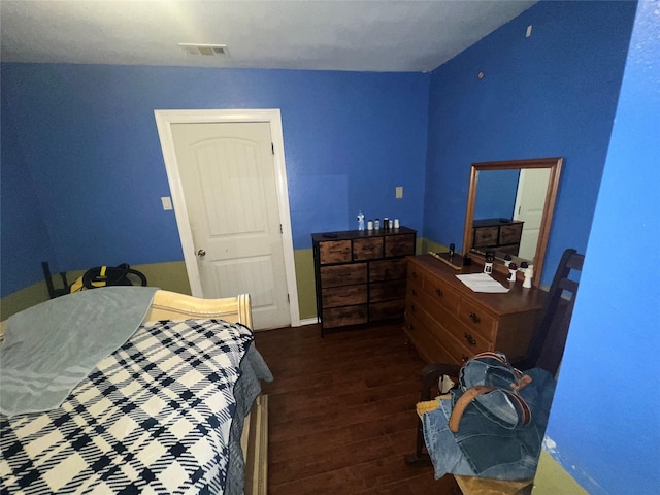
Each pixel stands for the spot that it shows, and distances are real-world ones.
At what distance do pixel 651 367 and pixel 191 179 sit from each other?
276 cm

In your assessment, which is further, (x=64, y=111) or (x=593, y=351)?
(x=64, y=111)

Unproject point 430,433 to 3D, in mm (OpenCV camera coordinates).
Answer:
(430, 795, 1055)

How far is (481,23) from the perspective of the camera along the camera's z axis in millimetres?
1602

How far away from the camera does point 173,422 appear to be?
84cm

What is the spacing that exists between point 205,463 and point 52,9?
90.9 inches

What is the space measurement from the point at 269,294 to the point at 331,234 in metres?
0.96

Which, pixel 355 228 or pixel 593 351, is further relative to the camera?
pixel 355 228

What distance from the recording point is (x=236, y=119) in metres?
2.22

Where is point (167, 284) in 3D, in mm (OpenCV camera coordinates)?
(-1615, 364, 2455)

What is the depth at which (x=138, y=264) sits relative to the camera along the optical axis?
2.38m

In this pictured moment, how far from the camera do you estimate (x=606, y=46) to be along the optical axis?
3.78 feet

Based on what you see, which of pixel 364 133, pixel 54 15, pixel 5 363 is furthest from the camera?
pixel 364 133

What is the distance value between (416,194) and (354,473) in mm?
2445

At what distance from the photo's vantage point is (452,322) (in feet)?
5.56

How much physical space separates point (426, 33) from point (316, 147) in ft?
3.91

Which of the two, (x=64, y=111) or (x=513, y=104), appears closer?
(x=513, y=104)

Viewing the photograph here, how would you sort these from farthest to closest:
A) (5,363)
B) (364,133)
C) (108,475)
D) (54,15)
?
(364,133) > (54,15) > (5,363) > (108,475)

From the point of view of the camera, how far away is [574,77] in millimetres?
1285

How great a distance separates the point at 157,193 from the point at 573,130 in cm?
303

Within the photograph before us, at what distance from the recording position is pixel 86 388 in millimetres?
1009

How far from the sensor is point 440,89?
232 cm

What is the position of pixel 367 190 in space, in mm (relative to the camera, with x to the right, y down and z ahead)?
(402, -611, 2637)
